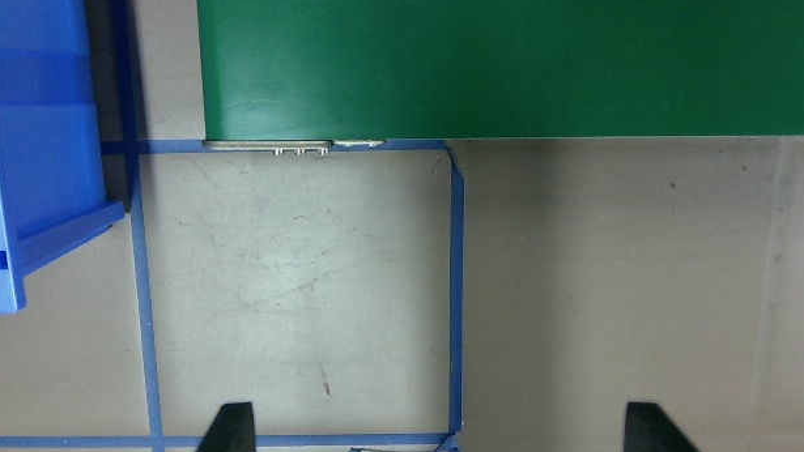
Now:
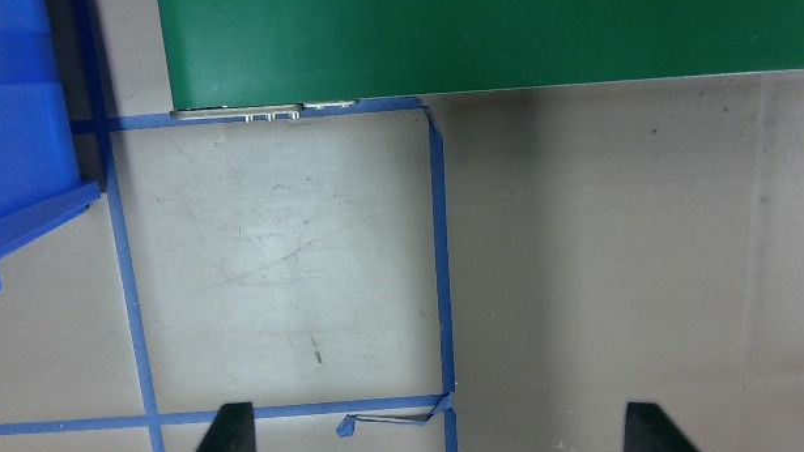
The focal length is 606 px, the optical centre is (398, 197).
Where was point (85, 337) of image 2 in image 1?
[97, 354]
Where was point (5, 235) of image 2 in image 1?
[34, 253]
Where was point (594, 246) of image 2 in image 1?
[607, 294]
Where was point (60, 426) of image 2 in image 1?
[65, 442]
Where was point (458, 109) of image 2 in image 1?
[480, 151]
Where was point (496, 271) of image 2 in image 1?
[508, 313]
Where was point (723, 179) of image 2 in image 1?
[739, 235]
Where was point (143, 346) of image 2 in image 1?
[153, 367]
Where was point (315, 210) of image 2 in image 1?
[334, 243]
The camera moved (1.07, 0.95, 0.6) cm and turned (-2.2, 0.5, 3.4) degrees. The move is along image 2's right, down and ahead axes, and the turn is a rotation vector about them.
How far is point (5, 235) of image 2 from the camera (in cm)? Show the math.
In image 1: (34, 253)
Lens distortion: small
Corrected for the turn = (34, 253) rotated by (2.2, -0.5, -3.4) degrees = (31, 252)
Disparity in x = 31 − 5 = 26 px
Pixels from centre = 31 − 398 = -367 px
Depth = (focal length × move right − pixels from centre × move ahead) ÷ disparity = (606 × 1.07 − (-367) × 0.6) ÷ 26 = (648.42 − (-220.2)) ÷ 26 = 868.62 ÷ 26 = 33.4 cm
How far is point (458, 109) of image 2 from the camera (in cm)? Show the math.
In image 1: (480, 151)
Lens distortion: small
Corrected for the turn = (480, 151) rotated by (2.2, -0.5, -3.4) degrees = (471, 123)
Disparity in y = 123 − 109 = 14 px
Pixels from centre = 123 − 197 = -74 px
Depth = (focal length × move down − pixels from centre × move ahead) ÷ disparity = (606 × 0.95 − (-74) × 0.6) ÷ 14 = (575.7 − (-44.4)) ÷ 14 = 620.1 ÷ 14 = 44.3 cm
